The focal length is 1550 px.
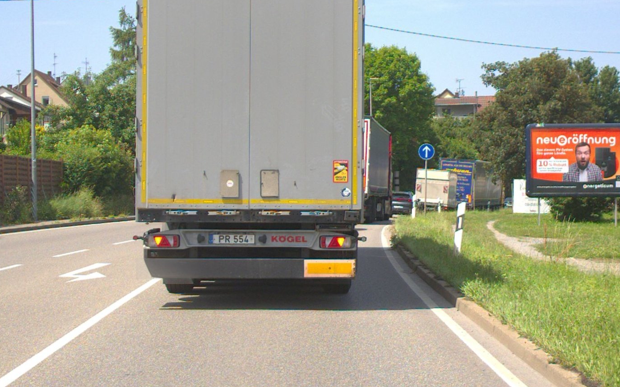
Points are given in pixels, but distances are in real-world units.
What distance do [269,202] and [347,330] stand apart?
85.9 inches

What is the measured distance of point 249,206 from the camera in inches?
667

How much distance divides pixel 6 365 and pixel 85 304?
5.37 meters

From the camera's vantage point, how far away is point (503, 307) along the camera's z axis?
50.9 ft

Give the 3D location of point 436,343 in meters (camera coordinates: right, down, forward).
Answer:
(1.17, 1.37, 14.26)

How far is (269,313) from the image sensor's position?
17243 millimetres

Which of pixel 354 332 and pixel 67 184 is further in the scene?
pixel 67 184

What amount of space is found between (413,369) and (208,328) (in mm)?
3635

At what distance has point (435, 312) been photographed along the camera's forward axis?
17.5 m

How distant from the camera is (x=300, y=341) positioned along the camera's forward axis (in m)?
14.4

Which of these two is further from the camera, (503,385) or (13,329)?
(13,329)

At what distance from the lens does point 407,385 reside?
1129cm

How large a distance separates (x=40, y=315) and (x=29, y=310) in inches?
23.3

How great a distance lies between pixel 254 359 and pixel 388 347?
145 cm

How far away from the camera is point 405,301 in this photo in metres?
18.9

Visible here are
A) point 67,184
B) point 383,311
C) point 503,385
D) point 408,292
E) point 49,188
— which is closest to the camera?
point 503,385

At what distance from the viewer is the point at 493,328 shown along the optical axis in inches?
607

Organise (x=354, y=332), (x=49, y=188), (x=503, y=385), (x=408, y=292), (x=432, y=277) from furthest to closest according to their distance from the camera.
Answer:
(x=49, y=188) → (x=432, y=277) → (x=408, y=292) → (x=354, y=332) → (x=503, y=385)

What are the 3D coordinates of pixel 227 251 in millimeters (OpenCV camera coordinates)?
(-960, 666, 17913)

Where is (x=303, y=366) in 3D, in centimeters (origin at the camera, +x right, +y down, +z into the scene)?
(-5, 138, 1241)

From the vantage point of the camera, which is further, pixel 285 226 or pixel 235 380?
pixel 285 226

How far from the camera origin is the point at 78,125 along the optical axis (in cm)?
6574

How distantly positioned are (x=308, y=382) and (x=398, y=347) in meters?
2.42
